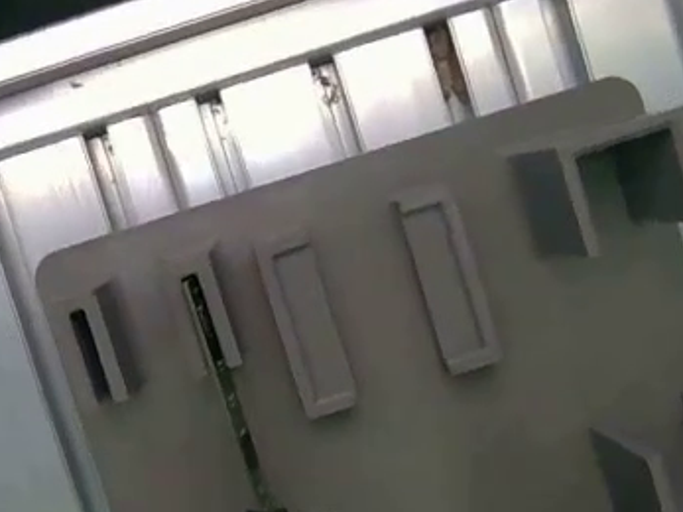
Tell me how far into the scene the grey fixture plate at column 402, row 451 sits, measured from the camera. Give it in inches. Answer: About 10.4 in
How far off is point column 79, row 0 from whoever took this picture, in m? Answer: About 1.036 m
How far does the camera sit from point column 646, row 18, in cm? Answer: About 27.3 cm
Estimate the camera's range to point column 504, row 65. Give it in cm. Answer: About 26.9 cm
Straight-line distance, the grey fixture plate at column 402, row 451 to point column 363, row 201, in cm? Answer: About 8.4 cm
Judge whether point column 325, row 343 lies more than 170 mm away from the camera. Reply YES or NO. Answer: YES
